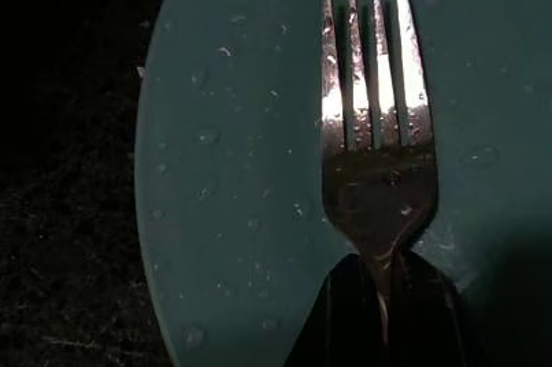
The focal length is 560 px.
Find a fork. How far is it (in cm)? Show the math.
Position in the image: (377, 134)
Endpoints: (323, 159), (435, 152)
Span in the image = sqrt((435 - 323)^2 + (159 - 152)^2) = 112 px
Physical span ≈ 2.2 cm
Distance = focal length * physical span / span in the image = 560 * 2.2 / 112 = 11.0 cm
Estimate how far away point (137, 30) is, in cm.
14.0
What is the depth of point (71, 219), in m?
0.127
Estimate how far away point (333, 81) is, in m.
0.114
